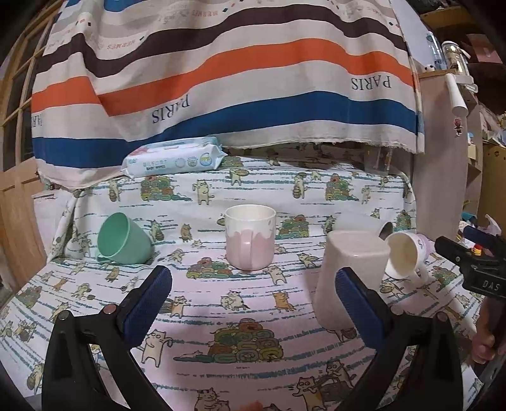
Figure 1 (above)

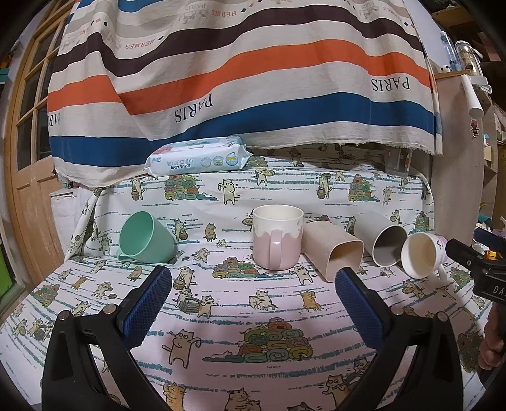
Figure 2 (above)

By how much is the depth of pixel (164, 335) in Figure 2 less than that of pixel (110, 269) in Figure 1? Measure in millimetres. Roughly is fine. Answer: 107 millimetres
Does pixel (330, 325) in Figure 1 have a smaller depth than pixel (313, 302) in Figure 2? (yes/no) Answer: yes
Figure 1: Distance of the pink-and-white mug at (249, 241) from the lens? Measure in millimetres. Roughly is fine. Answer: 281 millimetres
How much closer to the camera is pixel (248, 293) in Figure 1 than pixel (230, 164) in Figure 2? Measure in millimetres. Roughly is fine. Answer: 109 millimetres
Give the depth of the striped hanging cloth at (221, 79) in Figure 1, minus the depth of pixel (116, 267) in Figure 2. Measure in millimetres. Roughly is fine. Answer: 61 millimetres
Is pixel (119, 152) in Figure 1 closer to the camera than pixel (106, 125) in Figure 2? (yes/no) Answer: no
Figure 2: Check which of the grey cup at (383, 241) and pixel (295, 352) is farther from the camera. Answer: the grey cup at (383, 241)
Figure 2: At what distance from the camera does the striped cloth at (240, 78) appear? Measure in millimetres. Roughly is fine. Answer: 359 millimetres
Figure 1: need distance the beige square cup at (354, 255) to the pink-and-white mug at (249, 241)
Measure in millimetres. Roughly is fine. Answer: 157 millimetres
